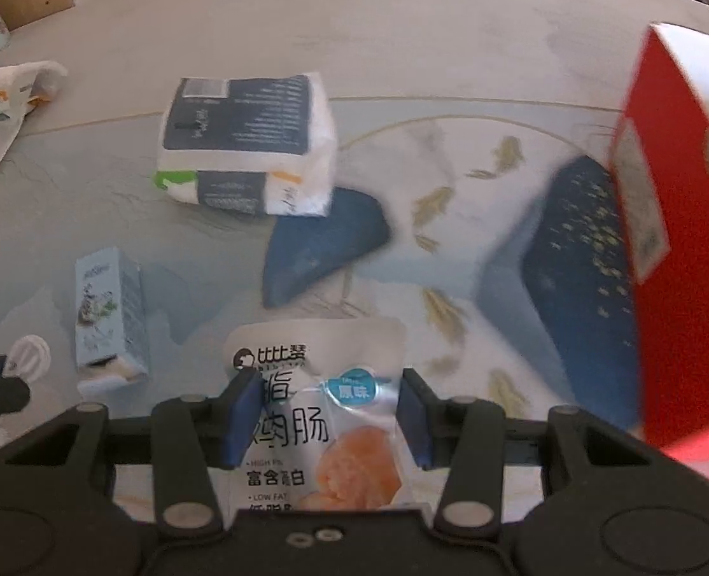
Which one is closer up, point x=305, y=38 or point x=142, y=405?
A: point x=305, y=38 B: point x=142, y=405
Answer: B: point x=142, y=405
In this picture, how far from the camera is point x=68, y=463?
A: 36 mm B: 108 mm C: 21 mm D: 63 mm
Answer: D: 63 mm
Let me know whether point x=398, y=337 is farther from the camera than 79 mm.
A: No B: Yes
Answer: B: Yes
what's the real distance point x=442, y=29 to point x=626, y=63
A: 173 mm B: 114 mm
Answer: A: 173 mm
what's the real distance point x=142, y=405 to point x=391, y=564
A: 217 mm B: 331 mm
Answer: A: 217 mm
I'd like the distance from the camera to point x=626, y=63.
A: 198 mm B: 342 mm
Answer: B: 342 mm
